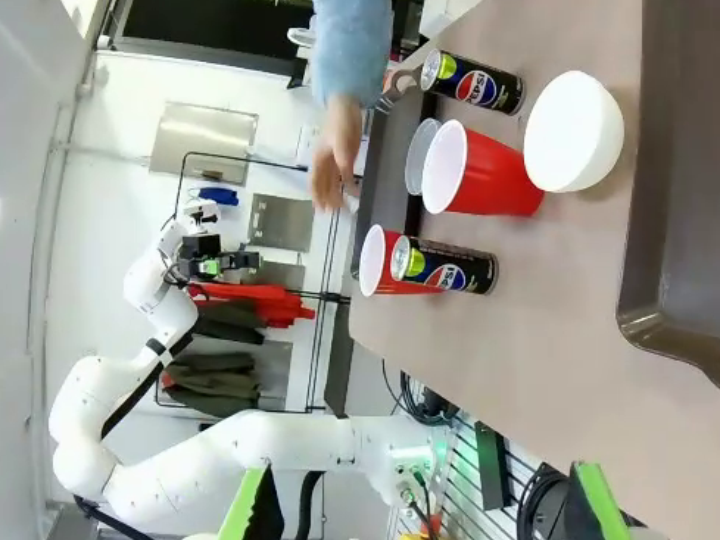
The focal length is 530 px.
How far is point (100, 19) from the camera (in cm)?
311.0
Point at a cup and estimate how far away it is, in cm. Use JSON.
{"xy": [473, 174], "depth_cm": 49.3}
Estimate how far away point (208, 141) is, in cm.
366.1
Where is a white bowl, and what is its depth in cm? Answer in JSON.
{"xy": [574, 136], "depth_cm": 43.1}
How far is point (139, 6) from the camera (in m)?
3.28
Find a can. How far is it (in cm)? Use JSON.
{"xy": [454, 77], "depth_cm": 55.2}
